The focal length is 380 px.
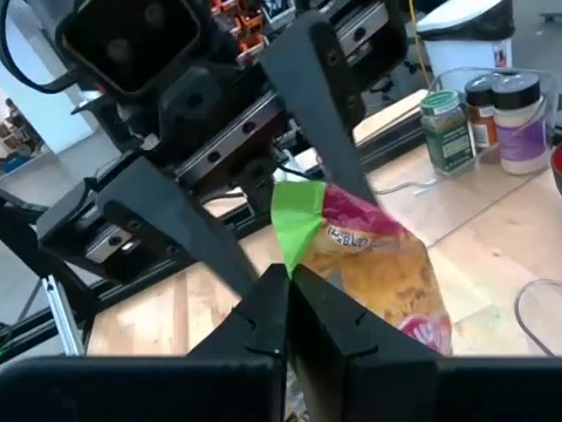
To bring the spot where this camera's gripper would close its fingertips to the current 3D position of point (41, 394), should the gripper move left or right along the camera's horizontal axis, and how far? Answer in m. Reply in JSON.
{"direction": "left", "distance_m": 0.024}

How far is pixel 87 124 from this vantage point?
482.6cm

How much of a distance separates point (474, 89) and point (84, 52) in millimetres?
473

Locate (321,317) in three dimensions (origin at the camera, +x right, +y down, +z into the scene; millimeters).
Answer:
(8, 20, 73)

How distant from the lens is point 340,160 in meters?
0.126

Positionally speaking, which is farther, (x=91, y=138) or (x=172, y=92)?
(x=91, y=138)

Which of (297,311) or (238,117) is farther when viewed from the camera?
(238,117)

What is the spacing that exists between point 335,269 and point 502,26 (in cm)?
221.3

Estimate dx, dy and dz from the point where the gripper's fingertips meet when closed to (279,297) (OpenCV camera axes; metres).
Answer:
(-0.002, -0.001, -0.028)

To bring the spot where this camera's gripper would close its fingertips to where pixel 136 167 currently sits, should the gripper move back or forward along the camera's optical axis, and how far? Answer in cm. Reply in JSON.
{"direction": "forward", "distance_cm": 3.2}

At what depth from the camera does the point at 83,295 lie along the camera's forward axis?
0.616m

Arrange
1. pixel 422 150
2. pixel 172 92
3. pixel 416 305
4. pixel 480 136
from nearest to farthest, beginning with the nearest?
pixel 416 305 → pixel 172 92 → pixel 480 136 → pixel 422 150

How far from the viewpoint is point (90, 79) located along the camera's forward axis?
138mm

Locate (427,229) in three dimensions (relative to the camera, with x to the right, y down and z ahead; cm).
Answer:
(18.0, 2.2, 48.2)

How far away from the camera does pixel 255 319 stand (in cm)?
7.0

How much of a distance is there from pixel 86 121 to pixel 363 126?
4.981m

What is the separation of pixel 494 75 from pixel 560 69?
2265 mm

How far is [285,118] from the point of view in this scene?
176 mm

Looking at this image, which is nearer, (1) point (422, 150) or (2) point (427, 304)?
(2) point (427, 304)

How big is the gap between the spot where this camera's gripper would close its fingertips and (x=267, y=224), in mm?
527

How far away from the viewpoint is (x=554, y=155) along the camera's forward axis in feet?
1.304

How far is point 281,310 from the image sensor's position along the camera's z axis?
0.075 m

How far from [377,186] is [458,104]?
159 mm

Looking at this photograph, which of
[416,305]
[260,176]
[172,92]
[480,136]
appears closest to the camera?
[416,305]

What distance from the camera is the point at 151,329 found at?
54.6cm

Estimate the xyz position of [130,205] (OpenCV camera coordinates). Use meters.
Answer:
(-0.058, -0.002, 0.141)

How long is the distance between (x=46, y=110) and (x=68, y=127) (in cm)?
32.2
